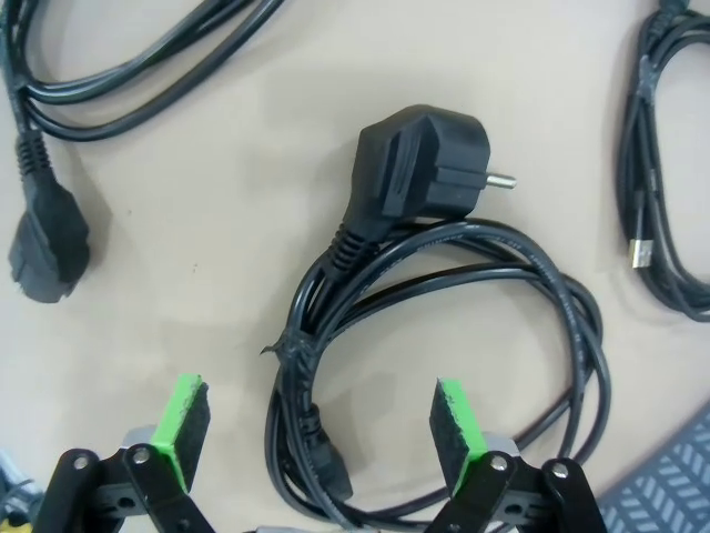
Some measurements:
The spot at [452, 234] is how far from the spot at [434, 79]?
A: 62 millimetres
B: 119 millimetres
A
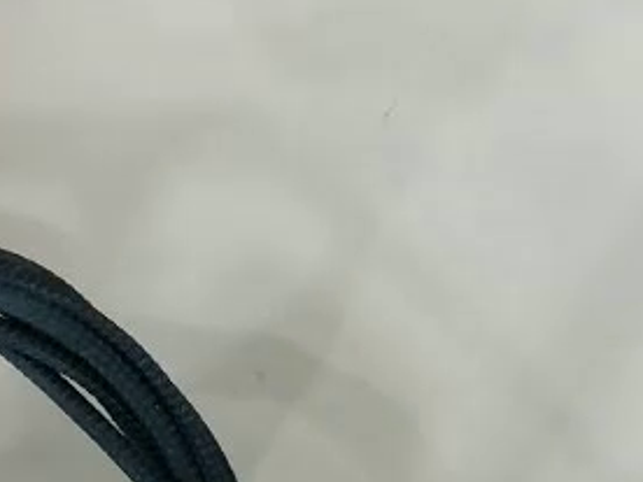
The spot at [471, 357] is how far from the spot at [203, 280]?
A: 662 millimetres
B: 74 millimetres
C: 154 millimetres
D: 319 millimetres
B
